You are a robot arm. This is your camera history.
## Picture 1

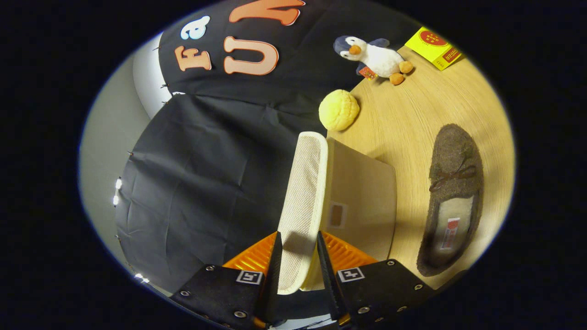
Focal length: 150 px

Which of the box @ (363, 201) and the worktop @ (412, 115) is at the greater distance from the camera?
The worktop.
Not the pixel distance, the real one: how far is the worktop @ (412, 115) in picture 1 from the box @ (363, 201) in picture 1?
Roughly 0.259 meters.
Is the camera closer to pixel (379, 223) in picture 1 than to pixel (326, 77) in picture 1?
Yes.
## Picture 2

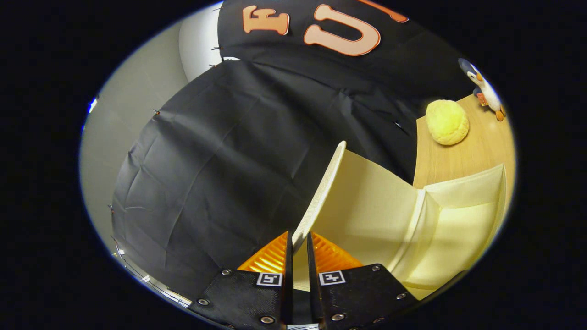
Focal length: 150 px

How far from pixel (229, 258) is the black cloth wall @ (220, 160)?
Roughly 0.533 meters.
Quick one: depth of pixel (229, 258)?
Roughly 0.540 meters.
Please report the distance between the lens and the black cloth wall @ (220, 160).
Roughly 0.627 meters.
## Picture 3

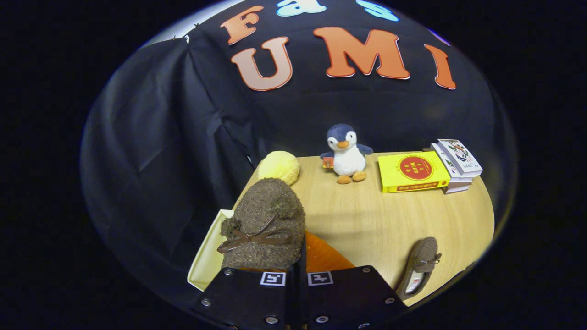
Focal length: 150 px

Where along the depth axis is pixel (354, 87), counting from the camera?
Roughly 0.513 meters.
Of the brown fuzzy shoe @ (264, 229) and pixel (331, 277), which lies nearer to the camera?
Pixel (331, 277).
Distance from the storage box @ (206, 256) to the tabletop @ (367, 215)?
Roughly 0.451 meters.
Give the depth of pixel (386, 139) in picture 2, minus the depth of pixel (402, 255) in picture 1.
0.564 meters.
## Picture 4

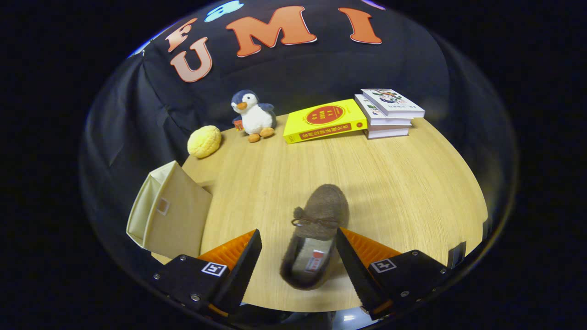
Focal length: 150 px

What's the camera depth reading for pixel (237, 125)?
Roughly 0.551 meters.
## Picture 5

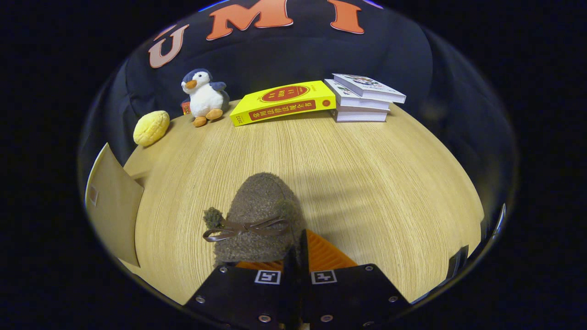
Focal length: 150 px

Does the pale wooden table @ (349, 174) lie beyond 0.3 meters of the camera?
No.
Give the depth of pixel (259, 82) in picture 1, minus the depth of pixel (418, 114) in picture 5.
0.162 meters.
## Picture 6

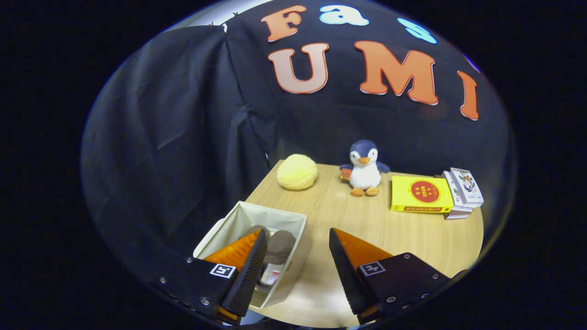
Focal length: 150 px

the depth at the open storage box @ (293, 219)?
Roughly 0.303 meters.
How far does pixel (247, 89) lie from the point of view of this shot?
Roughly 0.747 meters.
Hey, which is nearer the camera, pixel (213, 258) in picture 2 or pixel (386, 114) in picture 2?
Pixel (213, 258) in picture 2.
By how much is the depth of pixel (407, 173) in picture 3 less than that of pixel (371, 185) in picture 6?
0.085 meters.
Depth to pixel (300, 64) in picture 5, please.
Roughly 0.470 meters.
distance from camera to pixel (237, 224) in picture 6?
Roughly 0.354 meters.
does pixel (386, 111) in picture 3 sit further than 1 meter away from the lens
No.
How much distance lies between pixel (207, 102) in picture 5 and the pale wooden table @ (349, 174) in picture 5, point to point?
Roughly 0.449 meters.
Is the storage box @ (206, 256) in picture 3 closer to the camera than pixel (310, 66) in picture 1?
Yes.
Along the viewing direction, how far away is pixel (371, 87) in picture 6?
Roughly 0.487 meters.
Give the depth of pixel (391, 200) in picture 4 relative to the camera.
Roughly 0.276 meters.
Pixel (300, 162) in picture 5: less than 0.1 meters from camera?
No.
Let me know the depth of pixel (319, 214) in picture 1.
Roughly 0.140 meters.
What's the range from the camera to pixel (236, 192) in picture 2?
Roughly 0.613 meters.
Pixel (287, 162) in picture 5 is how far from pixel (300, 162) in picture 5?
Roughly 0.023 meters.
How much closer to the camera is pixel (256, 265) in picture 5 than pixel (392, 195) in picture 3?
0.350 meters.
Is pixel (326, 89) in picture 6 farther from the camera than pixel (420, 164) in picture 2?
Yes.
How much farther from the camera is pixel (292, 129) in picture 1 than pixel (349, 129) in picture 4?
0.507 meters.
